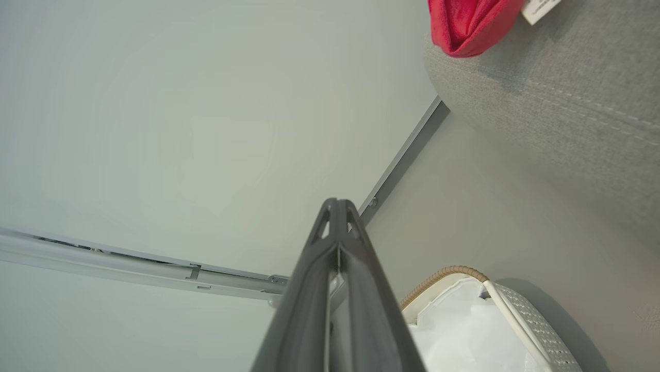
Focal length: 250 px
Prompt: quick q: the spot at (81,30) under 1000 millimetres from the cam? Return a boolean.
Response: True

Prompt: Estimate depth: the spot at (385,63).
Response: It's about 581 millimetres away.

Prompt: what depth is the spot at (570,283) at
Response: It's about 361 millimetres away.

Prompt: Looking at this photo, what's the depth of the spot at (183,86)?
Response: 535 millimetres, roughly.

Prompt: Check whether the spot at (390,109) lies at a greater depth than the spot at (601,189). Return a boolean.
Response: True

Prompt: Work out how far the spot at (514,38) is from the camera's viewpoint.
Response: Roughly 187 millimetres.

